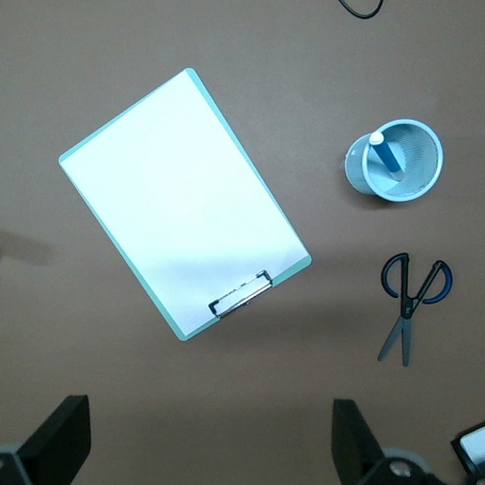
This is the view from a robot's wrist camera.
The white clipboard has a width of 219 mm.
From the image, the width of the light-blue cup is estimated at 112 mm.
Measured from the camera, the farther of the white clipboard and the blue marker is the white clipboard.
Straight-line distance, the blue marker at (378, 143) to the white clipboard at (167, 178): 277 mm.
